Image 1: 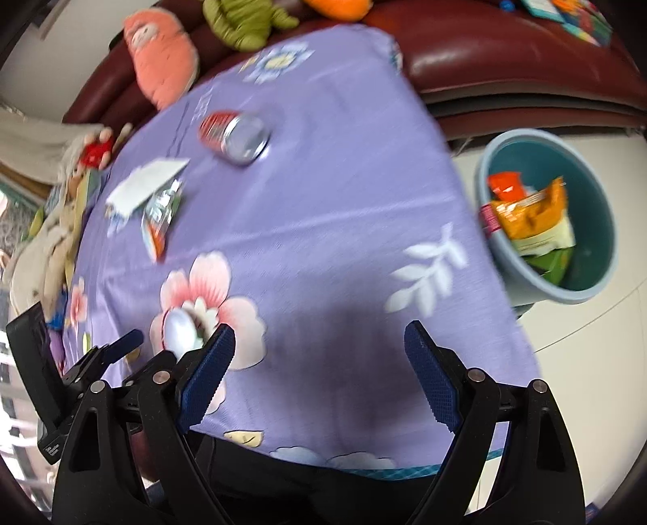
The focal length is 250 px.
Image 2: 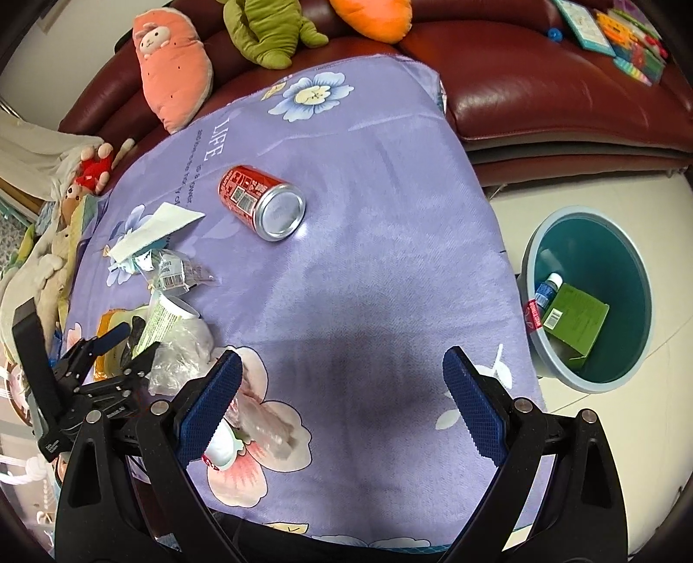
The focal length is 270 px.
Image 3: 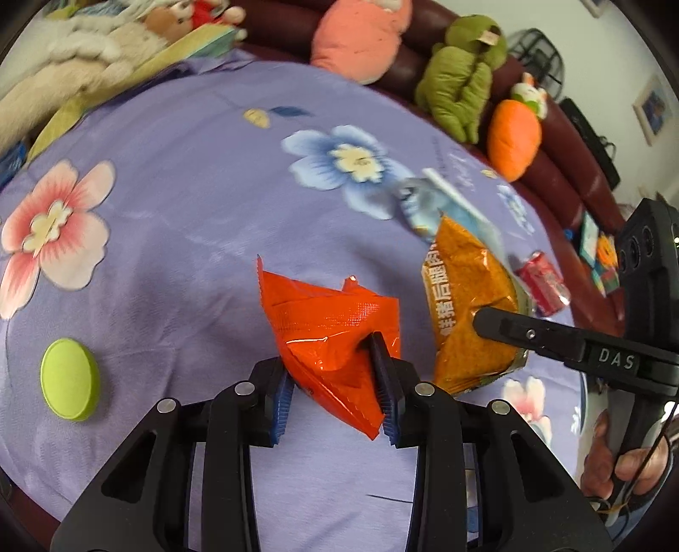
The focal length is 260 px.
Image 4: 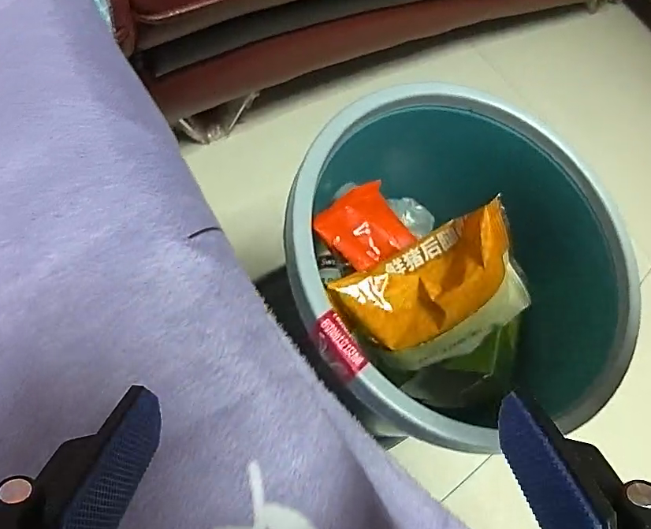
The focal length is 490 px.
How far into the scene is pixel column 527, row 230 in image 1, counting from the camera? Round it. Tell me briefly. It's about 0.21 m away.
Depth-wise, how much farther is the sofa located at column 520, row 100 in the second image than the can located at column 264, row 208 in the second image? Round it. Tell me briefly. Depth difference is 0.14 m.
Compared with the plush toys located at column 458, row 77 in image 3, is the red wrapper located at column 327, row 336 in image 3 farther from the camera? No
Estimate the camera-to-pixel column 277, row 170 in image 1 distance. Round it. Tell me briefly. The depth is 0.24 m.
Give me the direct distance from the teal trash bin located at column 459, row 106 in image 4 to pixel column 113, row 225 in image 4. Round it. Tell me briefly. Best guess: 0.24 m.
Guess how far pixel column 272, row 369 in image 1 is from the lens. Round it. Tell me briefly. Maybe 0.18 m.
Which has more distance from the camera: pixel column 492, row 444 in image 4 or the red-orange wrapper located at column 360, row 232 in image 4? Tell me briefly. Farther: the red-orange wrapper located at column 360, row 232 in image 4
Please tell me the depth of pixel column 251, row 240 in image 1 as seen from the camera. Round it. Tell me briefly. Somewhere near 0.23 m.
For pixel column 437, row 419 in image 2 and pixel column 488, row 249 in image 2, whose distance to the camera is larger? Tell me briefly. I think pixel column 488, row 249 in image 2.
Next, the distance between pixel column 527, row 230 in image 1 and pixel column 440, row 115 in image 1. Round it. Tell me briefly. Best guess: 0.43 m.
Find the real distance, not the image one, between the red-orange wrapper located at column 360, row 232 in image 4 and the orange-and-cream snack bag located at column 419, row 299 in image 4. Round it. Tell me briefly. 0.07 m
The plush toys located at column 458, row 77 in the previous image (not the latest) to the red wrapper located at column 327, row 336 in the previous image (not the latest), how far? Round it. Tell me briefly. Looks like 0.84 m.
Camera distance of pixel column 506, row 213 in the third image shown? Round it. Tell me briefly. 0.41 m, roughly.
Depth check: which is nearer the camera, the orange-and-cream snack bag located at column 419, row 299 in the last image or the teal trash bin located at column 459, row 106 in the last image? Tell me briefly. I'd say the orange-and-cream snack bag.
